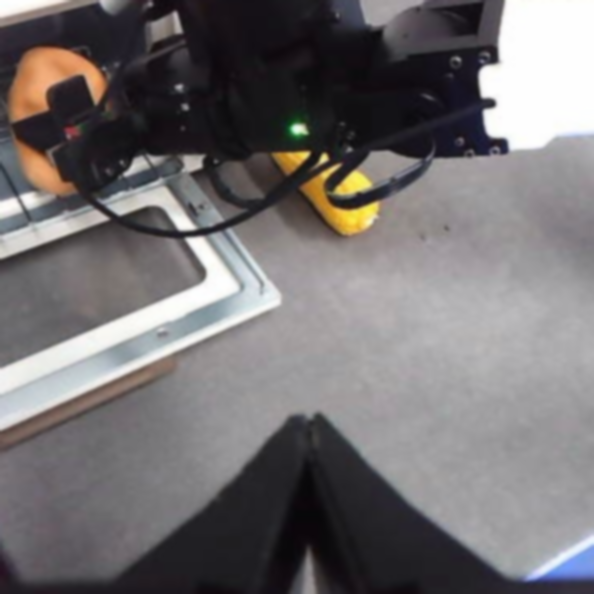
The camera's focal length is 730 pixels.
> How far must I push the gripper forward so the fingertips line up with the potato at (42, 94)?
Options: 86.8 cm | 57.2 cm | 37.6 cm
37.6 cm
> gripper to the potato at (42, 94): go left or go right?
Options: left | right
left
